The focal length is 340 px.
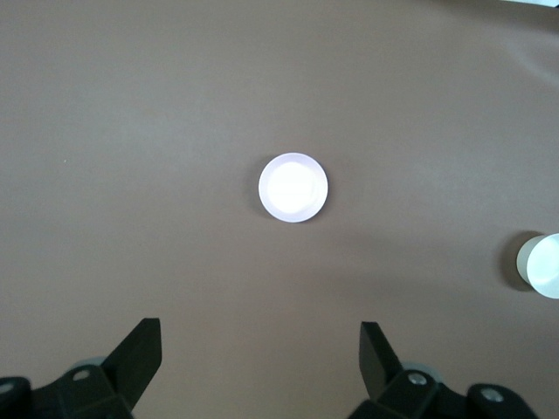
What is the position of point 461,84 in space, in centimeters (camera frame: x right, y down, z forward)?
(32.9, -23.7, 61.6)

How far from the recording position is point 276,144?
0.627 metres

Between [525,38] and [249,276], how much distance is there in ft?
2.192

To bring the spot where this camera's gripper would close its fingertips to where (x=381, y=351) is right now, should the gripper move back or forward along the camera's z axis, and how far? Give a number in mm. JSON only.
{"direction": "back", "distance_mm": 41}

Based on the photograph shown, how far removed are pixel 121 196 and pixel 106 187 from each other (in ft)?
0.108

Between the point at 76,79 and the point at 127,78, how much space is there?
9.5 centimetres

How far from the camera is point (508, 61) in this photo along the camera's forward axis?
2.012 ft

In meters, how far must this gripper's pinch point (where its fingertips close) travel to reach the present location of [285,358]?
0.543

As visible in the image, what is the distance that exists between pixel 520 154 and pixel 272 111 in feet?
1.542

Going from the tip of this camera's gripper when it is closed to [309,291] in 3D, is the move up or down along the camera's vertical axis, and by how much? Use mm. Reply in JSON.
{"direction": "down", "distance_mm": 87}

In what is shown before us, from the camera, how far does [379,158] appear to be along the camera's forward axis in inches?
24.75

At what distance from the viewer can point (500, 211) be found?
63.6cm

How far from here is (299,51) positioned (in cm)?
61.1

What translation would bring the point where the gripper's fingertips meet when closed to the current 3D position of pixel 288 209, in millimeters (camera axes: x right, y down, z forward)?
(22, -68, 452)

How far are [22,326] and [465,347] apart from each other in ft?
2.844

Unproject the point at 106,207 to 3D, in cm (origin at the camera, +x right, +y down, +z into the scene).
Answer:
(-33.0, -1.1, 63.4)

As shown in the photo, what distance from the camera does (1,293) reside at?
64.7 cm

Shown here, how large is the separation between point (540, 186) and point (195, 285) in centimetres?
68.0

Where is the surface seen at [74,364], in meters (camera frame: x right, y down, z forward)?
(-0.408, 0.298, 0.660)

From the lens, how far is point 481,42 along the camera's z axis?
61.0 centimetres

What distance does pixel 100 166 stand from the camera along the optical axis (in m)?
0.628

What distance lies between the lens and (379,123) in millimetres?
623
